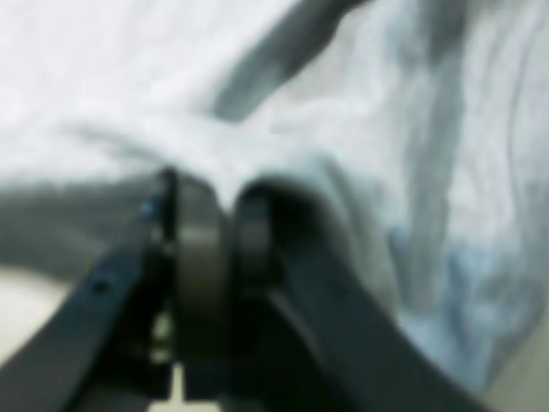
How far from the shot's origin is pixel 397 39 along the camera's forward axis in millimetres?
253

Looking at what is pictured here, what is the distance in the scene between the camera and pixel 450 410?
0.202 feet

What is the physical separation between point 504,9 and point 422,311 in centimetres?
14.2

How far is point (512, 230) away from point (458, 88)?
0.218ft

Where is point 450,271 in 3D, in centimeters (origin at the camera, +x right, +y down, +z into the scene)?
(7.2, 2.8, 23.6)

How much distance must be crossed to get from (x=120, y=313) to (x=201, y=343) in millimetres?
22

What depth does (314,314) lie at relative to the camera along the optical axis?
0.078 m

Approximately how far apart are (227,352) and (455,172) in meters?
0.174

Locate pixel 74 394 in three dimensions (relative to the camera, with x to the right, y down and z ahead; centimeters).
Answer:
(-2.3, 2.2, 6.1)

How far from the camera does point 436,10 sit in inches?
10.36

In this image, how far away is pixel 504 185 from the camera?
244 millimetres

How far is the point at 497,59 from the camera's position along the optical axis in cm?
26.0

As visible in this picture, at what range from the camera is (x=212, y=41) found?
0.905 ft

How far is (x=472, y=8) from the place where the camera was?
267 mm

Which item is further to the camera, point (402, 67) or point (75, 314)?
point (402, 67)

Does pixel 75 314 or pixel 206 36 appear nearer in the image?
pixel 75 314

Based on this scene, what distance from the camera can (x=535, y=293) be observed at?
0.236m

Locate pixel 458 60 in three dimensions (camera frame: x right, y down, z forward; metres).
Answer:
(0.081, -0.064, 0.261)

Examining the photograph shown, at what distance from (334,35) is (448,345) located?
147mm
